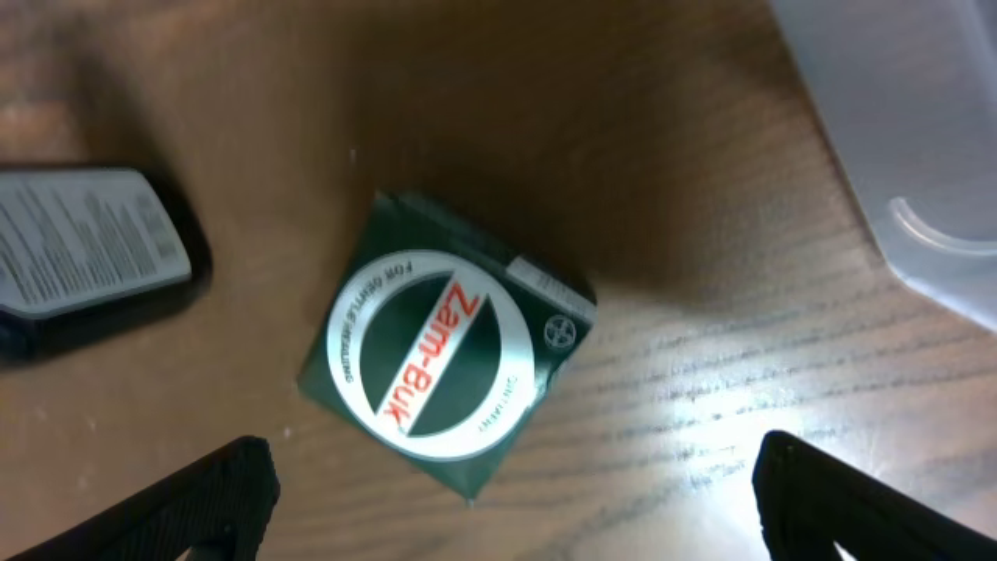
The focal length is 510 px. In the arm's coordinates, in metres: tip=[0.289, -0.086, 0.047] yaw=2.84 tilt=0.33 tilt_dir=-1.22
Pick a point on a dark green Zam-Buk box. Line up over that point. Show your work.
Dark green Zam-Buk box: pixel (455, 329)
Where the gripper would land: (525, 393)
Offset right in the picture ~ -0.018 m
Offset up in the picture ~ 0.015 m
Picture right, in the arm's axes = (cos(yaw), sin(yaw)) = (cos(2.84), sin(2.84)) = (-0.955, 0.297)
Picture up, in the arm's axes = (-sin(yaw), cos(yaw)) = (-0.297, -0.955)
Move = offset right * picture right + offset up * picture up = -0.018 * (-0.955, 0.297) + 0.015 * (-0.297, -0.955) = (0.013, -0.020) m
Goal = tip + move = (0.289, -0.086) + (0.013, -0.020) = (0.302, -0.106) m
Distance to move = sqrt(0.013**2 + (-0.020)**2) = 0.024 m
Lined up before the move (within 0.02 m)? 0.024 >= 0.02, so no
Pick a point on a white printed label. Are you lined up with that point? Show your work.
White printed label: pixel (91, 246)
Where the gripper would land: (525, 393)
Offset right in the picture ~ -0.113 m
Offset up in the picture ~ 0.034 m
Picture right, in the arm's axes = (cos(yaw), sin(yaw)) = (cos(2.84), sin(2.84)) = (-0.955, 0.297)
Picture up, in the arm's axes = (-sin(yaw), cos(yaw)) = (-0.297, -0.955)
Move = offset right * picture right + offset up * picture up = -0.113 * (-0.955, 0.297) + 0.034 * (-0.297, -0.955) = (0.098, -0.066) m
Goal = tip + move = (0.289, -0.086) + (0.098, -0.066) = (0.387, -0.152) m
Distance to move = sqrt(0.098**2 + (-0.066)**2) = 0.118 m
Lined up (within 0.02 m)? 0.118 >= 0.02, so no
